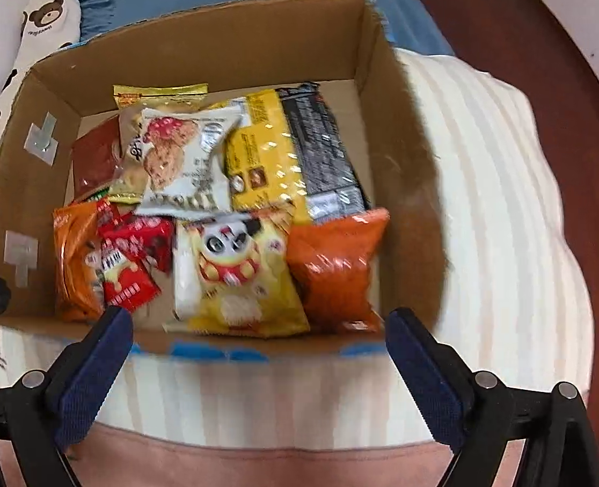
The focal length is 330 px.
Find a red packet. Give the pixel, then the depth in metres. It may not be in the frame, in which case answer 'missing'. 137,250, 0.249 metres
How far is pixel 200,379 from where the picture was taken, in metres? 0.257
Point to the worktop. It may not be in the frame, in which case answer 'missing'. missing
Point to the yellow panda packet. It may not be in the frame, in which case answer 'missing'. 239,277
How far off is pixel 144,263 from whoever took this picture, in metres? 0.268
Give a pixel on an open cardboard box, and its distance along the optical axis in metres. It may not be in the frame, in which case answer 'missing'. 400,153, 0.211 metres
